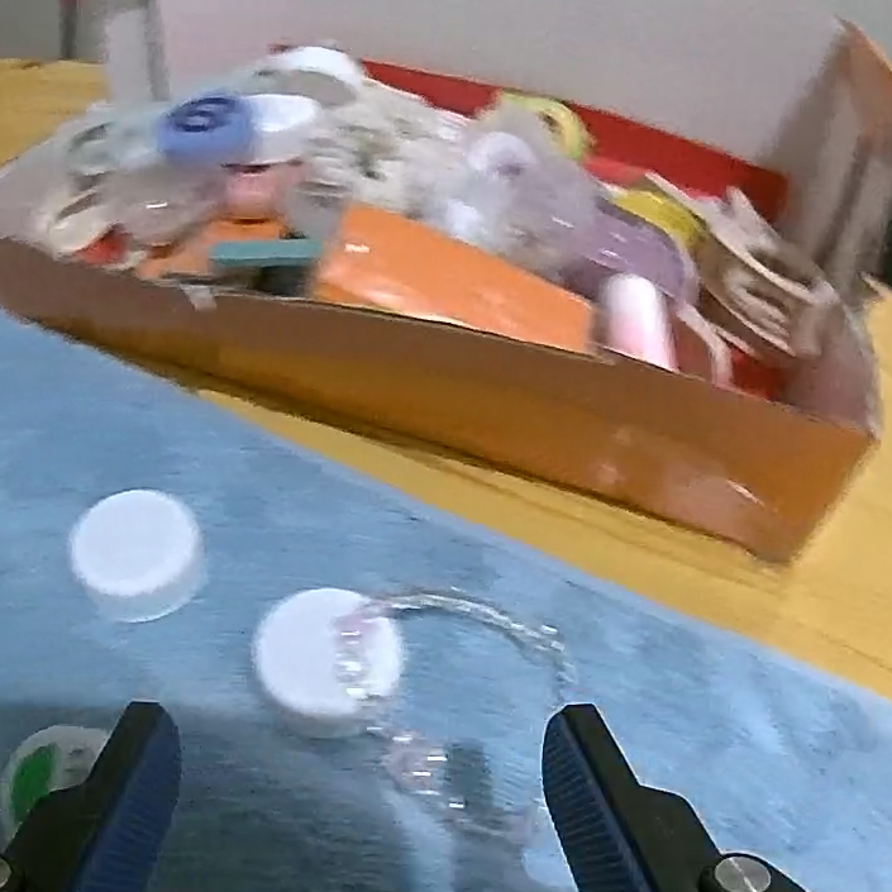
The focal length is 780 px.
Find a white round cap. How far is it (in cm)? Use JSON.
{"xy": [133, 551], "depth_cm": 17.6}
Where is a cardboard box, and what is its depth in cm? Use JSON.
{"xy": [702, 76], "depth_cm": 27.2}
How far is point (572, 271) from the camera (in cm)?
19.2
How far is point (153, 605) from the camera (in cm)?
17.5
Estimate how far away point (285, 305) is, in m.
0.181
